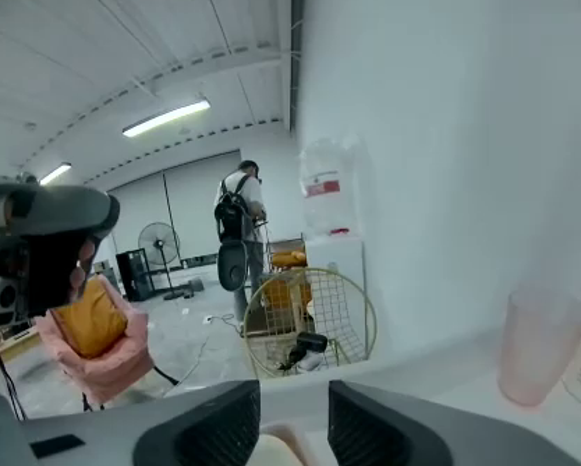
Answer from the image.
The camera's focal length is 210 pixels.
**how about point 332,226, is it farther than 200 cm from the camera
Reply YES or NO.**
NO.

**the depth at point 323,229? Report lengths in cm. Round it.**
I'd estimate 113 cm.

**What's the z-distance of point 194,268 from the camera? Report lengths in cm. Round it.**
424 cm, roughly.

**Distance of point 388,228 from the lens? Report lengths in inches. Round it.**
Its depth is about 30 in.

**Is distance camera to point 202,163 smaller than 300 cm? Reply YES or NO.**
NO.

